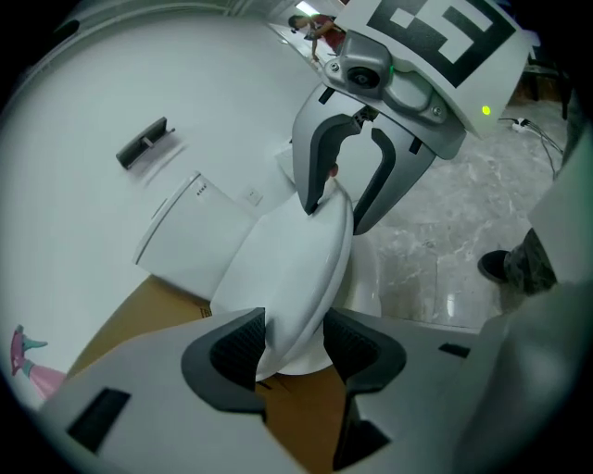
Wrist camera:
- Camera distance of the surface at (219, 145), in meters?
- 0.657 metres
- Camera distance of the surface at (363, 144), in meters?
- 0.578 metres
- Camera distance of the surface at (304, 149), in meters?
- 0.109 metres
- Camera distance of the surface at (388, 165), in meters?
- 0.089 metres
